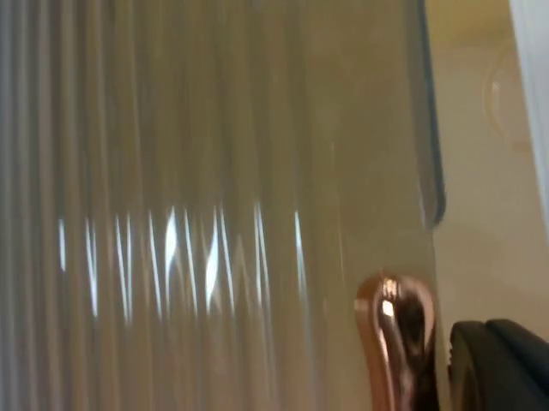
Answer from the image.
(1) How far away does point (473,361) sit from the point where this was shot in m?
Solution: Approximately 0.102 m
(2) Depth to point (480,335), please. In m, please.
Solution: Approximately 0.110 m
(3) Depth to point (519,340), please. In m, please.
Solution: Approximately 0.106 m
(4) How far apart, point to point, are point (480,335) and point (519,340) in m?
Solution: Approximately 0.008 m
